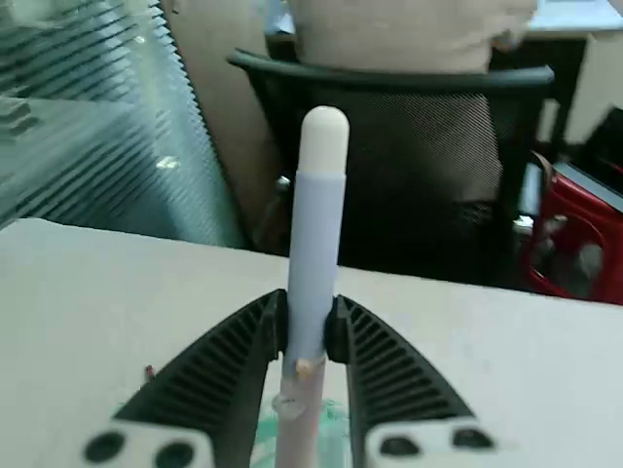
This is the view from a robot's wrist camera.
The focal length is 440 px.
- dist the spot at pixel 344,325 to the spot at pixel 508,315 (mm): 421
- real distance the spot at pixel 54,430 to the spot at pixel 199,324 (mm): 168
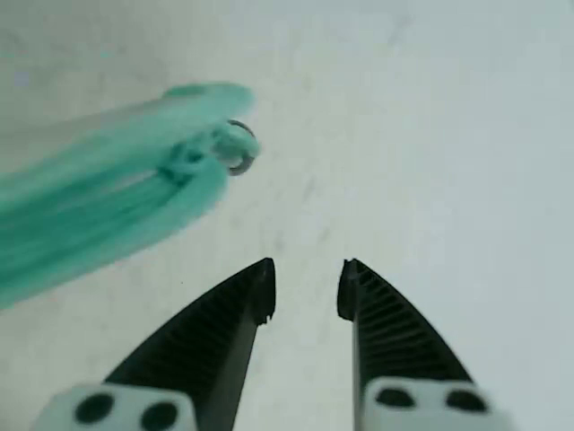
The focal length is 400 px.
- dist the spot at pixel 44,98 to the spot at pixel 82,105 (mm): 20
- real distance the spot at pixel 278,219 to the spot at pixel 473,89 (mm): 174
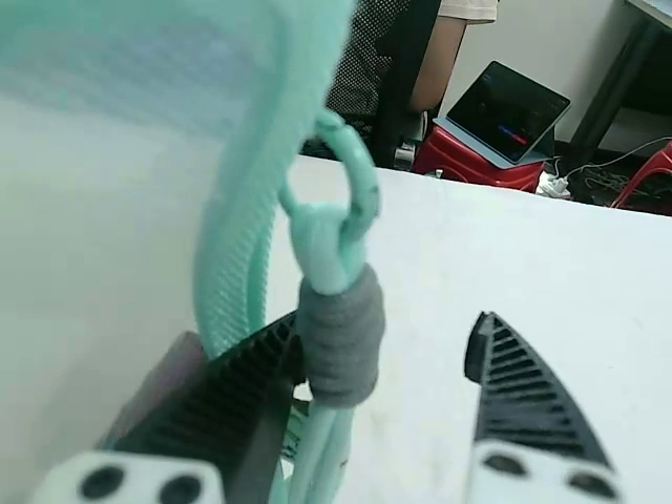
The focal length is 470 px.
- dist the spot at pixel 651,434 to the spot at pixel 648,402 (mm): 20
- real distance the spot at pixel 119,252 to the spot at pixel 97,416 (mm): 106
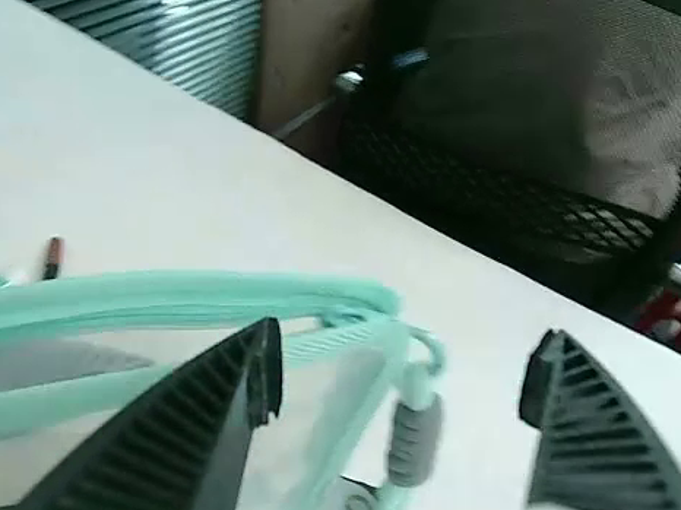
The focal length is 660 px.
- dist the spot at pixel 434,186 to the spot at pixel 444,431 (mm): 405
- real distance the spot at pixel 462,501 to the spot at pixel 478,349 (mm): 108
